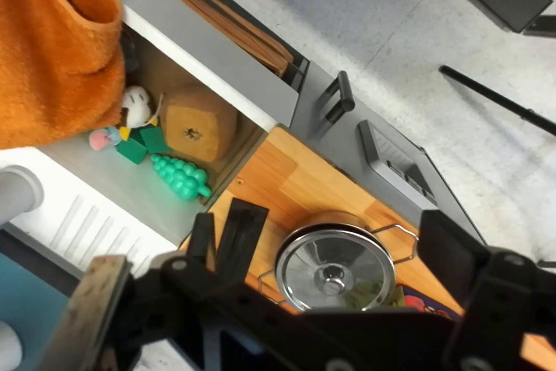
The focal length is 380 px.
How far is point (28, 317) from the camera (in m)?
0.330
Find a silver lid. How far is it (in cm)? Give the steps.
Pixel: (334, 272)
Edges: (275, 267), (394, 266)
Size in the image = sqrt((394 - 275)^2 + (267 - 266)^2) = 119 px
True size: about 9.6 cm
Distance = focal length * true size / size in the image = 380 * 9.6 / 119 = 30.7 cm
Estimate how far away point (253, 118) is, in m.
0.328
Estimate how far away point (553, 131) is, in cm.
65.1
